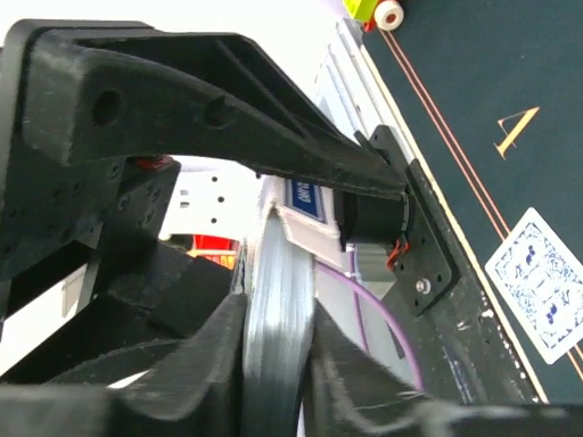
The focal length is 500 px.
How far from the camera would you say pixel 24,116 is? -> 0.096 metres.
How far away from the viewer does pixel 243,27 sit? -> 0.629 metres.
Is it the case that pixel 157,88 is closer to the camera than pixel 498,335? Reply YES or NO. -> YES.
